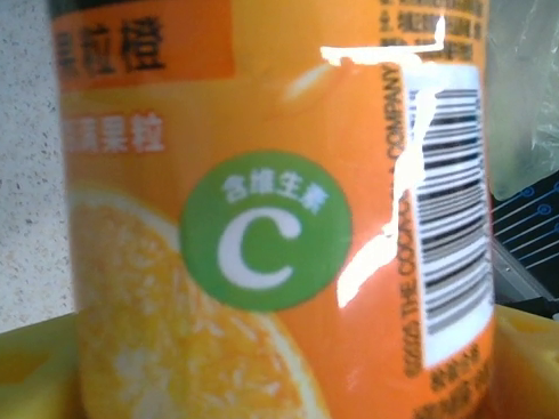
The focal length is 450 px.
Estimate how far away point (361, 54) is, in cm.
5.3
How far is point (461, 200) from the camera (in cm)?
6.2
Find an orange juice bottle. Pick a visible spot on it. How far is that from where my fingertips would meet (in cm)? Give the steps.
Where the fingertips would meet: at (303, 324), depth ≈ 9.3 cm
Orange juice bottle: at (270, 50), depth ≈ 5.1 cm
Forward = object depth − fingertip depth = 5.1 − 9.3 = -4.2 cm
Right of the fingertips ≈ -0.4 cm
Down from the fingertips ≈ -4.7 cm
Distance = √(forward² + right² + down²) = √((-4.2)² + (-0.4)² + (-4.7)²) = 6.3 cm
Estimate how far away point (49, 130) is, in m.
0.346
